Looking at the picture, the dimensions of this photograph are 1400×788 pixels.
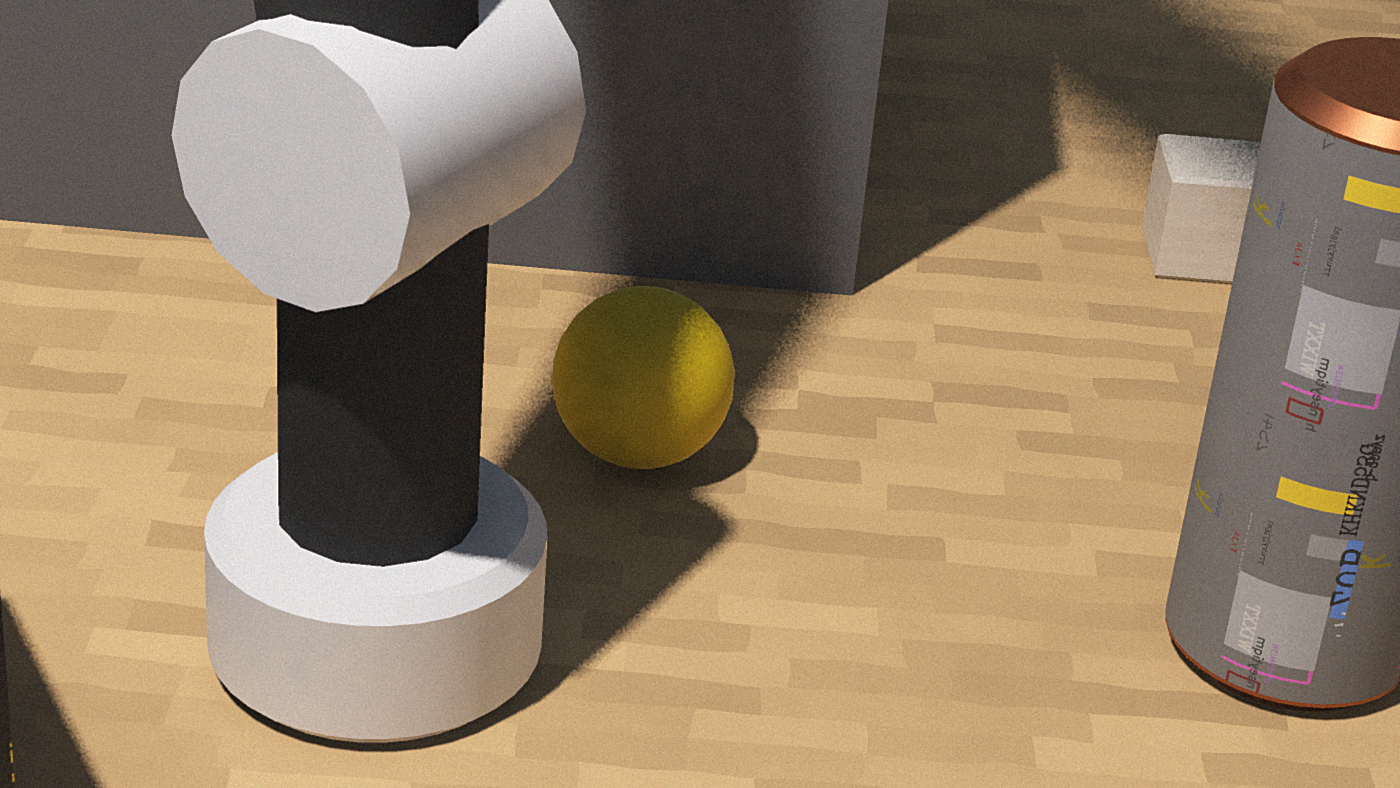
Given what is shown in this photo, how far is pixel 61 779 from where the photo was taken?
479mm

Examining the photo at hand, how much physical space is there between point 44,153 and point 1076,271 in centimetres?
28.4

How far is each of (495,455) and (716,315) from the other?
0.310ft

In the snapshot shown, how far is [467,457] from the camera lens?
0.489 m

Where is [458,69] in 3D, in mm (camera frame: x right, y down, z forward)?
(-43, -57, 443)

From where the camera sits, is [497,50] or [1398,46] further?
[1398,46]

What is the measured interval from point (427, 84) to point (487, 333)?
0.698 ft

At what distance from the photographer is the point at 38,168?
67.1 cm

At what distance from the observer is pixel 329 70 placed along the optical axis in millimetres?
426

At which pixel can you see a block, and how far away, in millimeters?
[1198, 206], 690 millimeters

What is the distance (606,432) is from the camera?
572 millimetres

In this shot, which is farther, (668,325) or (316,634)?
(668,325)

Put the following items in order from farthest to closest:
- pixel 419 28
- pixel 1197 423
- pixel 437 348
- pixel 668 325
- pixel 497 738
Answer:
pixel 1197 423 > pixel 668 325 > pixel 497 738 > pixel 437 348 > pixel 419 28

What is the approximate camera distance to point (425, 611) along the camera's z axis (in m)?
0.480

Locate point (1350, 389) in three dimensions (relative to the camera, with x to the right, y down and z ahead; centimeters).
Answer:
(12.6, -0.1, 48.7)

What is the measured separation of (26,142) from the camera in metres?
0.667

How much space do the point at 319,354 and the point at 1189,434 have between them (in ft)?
0.827

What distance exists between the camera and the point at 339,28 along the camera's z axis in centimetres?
43.3
